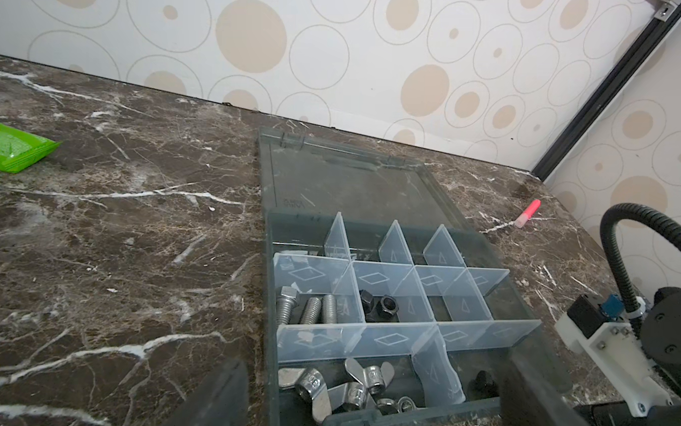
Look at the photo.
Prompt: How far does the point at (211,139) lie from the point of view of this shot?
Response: 484 mm.

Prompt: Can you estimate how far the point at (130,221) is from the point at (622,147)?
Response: 923 mm.

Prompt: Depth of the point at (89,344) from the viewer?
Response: 275 mm.

